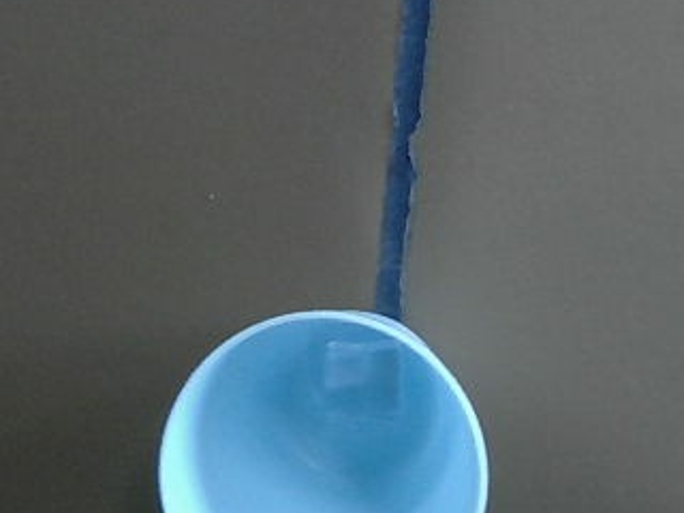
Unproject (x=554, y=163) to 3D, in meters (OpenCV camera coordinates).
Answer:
(0.067, -0.029, 0.306)

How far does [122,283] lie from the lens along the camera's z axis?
32.3 centimetres

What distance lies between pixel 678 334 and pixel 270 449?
0.131 metres

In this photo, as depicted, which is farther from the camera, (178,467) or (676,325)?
(676,325)

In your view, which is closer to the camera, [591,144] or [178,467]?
[178,467]

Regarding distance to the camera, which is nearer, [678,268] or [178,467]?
[178,467]

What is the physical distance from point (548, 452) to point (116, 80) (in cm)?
18.1

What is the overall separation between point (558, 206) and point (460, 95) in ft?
0.153

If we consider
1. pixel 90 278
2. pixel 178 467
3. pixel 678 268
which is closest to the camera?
pixel 178 467

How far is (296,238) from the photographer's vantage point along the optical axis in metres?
0.316

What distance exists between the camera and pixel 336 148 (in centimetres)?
31.3

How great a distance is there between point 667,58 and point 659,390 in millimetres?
104

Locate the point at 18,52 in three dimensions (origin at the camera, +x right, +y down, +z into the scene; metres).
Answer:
(-0.103, -0.066, 0.322)

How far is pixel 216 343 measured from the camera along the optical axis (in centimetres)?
32.1

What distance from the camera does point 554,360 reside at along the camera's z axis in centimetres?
31.0

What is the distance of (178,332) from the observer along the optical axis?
1.057 ft

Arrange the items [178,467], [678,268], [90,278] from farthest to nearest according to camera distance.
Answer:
1. [90,278]
2. [678,268]
3. [178,467]

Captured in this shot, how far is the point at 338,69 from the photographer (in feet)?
1.020

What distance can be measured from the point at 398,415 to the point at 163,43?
0.139 m

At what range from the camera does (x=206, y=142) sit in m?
0.317

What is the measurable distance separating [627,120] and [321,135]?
0.316 ft

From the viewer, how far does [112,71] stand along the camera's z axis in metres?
0.319

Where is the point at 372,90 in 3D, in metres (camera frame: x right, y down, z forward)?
(0.010, -0.052, 0.310)
